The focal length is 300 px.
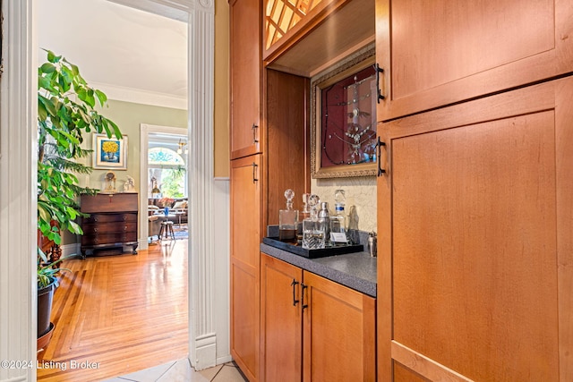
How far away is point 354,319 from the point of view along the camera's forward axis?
104cm

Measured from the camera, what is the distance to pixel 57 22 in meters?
3.23

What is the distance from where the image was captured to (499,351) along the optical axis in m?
0.65

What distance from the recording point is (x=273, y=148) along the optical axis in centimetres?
175

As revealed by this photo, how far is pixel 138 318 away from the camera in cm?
282

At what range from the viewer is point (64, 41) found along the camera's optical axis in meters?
3.64

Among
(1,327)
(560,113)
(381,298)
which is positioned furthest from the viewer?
(1,327)

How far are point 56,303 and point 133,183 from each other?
2.94m

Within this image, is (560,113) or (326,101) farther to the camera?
(326,101)

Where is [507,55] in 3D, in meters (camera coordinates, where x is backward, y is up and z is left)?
(-0.64, 0.29, -0.47)

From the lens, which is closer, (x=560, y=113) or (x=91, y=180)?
(x=560, y=113)

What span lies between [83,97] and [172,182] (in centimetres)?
982

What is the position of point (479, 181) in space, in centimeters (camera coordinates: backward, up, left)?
(-69, 2, -45)

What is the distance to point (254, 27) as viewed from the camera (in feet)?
5.90

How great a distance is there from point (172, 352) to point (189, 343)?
0.27 metres

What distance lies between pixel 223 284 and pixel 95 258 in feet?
13.6

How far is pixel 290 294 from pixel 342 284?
1.28ft

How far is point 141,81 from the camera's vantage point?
5.13m

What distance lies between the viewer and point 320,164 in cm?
184

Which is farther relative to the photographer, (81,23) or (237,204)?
(81,23)

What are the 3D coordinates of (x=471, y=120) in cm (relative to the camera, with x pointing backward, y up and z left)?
(-70, 17, -43)

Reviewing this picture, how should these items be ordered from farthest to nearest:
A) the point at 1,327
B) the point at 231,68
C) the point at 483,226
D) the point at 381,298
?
the point at 231,68
the point at 1,327
the point at 381,298
the point at 483,226

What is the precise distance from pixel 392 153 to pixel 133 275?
14.1ft
